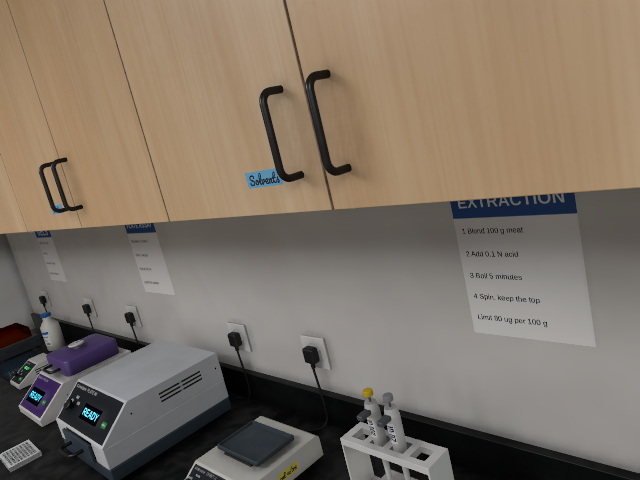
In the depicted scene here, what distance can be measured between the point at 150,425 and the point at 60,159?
68.8 centimetres

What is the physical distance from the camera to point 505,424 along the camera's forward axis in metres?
1.023

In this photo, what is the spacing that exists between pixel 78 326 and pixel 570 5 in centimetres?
254.8

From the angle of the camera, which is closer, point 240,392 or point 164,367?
point 164,367

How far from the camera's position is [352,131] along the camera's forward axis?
0.605m

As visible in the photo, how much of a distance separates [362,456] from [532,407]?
1.097 feet

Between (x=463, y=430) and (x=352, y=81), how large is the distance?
0.774m

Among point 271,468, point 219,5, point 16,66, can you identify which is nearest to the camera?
point 219,5

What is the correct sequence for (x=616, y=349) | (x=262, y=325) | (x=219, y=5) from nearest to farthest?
(x=219, y=5), (x=616, y=349), (x=262, y=325)

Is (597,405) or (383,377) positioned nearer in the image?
(597,405)

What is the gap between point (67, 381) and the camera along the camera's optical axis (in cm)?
179.8

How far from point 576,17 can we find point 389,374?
910 mm

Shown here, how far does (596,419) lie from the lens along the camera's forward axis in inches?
35.09

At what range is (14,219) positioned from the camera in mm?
1583

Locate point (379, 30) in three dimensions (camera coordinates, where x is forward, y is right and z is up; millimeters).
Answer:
(541, 58, 205)

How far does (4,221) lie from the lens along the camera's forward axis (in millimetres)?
1661

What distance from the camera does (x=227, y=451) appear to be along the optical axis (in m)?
1.211

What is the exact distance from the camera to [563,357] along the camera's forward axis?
2.945 ft

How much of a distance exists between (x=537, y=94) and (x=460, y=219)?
1.664 ft

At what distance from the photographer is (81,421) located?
1441mm

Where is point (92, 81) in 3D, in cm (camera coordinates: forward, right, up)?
(99.0, -40.8, 28.4)

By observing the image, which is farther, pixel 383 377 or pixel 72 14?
pixel 383 377

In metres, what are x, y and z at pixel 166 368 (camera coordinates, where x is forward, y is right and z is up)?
(1.501, -0.418, -0.350)
